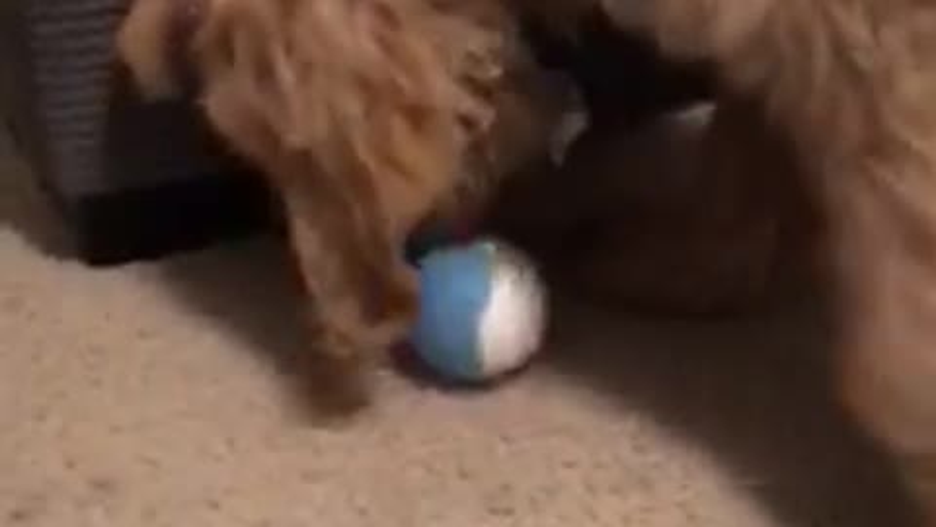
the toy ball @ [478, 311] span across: 0.07 metres
